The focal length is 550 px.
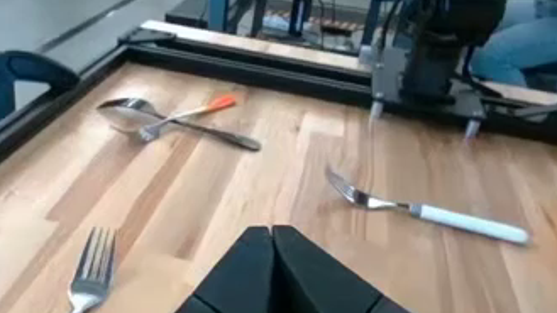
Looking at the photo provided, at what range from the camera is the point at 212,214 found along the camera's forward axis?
1.401ft

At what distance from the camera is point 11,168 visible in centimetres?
43.4

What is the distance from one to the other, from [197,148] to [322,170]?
11.9cm

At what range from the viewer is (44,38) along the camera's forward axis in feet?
10.18

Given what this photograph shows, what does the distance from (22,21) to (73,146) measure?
3.29 metres

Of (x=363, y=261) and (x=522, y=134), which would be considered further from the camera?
(x=522, y=134)

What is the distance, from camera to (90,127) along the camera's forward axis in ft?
1.69

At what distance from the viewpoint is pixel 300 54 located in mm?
786

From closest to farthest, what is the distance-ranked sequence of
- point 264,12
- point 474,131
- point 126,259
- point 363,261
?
point 126,259 → point 363,261 → point 474,131 → point 264,12

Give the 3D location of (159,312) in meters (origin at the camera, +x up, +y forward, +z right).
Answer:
(-0.095, 0.328, -0.072)

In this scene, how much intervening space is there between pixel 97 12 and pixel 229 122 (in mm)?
3427

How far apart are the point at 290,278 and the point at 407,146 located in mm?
520

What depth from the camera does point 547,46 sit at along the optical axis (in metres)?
1.51

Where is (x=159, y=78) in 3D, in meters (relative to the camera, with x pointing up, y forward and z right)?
(0.093, 0.646, -0.142)

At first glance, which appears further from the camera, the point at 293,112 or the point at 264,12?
the point at 264,12

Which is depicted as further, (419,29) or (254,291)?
(419,29)

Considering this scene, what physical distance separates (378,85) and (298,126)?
0.13 metres

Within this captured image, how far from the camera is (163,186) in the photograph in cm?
44.7

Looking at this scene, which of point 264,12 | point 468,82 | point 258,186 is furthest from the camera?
point 264,12

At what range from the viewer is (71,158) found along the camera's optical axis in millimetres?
463

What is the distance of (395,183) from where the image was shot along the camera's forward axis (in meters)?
0.51

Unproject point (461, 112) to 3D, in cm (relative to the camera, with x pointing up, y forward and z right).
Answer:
(4.9, 63.4, 20.2)

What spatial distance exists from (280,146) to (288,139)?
0.02m
